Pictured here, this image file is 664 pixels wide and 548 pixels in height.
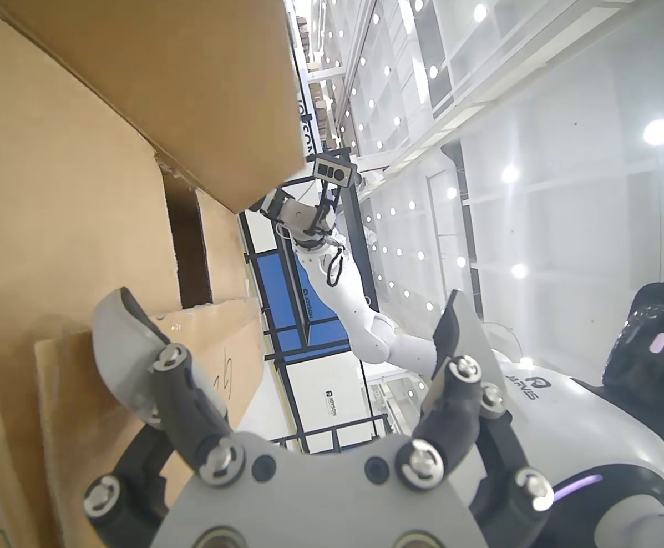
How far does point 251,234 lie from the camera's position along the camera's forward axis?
313.9cm

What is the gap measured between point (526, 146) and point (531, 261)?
1714mm

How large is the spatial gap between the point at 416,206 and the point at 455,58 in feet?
7.884

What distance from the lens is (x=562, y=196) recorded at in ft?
11.974

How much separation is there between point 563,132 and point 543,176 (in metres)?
0.592

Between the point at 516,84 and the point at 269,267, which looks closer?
the point at 269,267

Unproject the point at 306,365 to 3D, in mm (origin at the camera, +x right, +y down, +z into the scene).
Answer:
(-320, 1151, 3299)

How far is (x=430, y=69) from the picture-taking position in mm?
4325

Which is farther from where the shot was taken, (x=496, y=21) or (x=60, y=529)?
(x=496, y=21)

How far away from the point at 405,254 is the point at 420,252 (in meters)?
0.413

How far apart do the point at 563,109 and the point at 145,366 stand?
516.1 centimetres

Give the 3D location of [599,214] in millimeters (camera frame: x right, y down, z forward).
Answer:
(3460, -770, 3348)

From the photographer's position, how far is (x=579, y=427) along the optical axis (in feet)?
1.133

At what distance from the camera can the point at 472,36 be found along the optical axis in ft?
12.173

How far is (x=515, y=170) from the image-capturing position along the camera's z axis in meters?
4.092

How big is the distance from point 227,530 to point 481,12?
537.8 centimetres

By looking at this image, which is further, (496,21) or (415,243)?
(415,243)

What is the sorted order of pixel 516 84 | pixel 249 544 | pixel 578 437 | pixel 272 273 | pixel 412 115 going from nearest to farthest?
pixel 249 544 < pixel 578 437 < pixel 272 273 < pixel 516 84 < pixel 412 115

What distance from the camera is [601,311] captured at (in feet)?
11.330

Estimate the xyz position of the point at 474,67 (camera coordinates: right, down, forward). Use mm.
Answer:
(2088, -3017, 3844)

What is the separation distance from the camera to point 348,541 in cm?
4.5

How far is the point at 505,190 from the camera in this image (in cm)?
423.2

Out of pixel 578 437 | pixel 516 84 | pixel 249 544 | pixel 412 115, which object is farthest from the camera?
pixel 412 115
